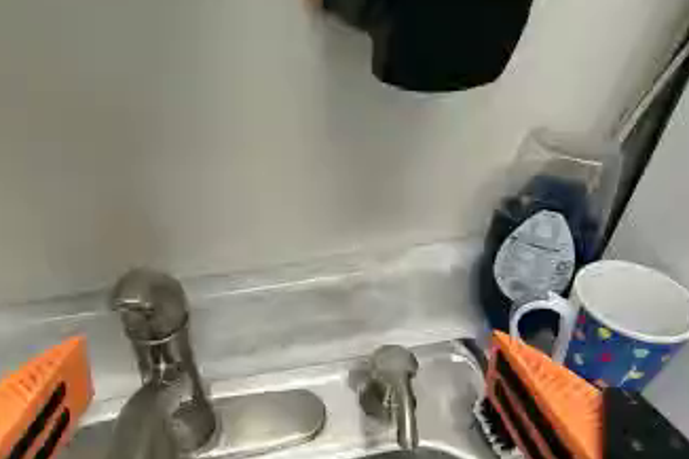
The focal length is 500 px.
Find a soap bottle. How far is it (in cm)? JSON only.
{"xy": [544, 240], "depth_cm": 43.3}
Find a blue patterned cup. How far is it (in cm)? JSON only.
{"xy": [628, 316], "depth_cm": 39.2}
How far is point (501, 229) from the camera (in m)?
0.46
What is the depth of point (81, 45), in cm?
33.9
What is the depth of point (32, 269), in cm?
44.7
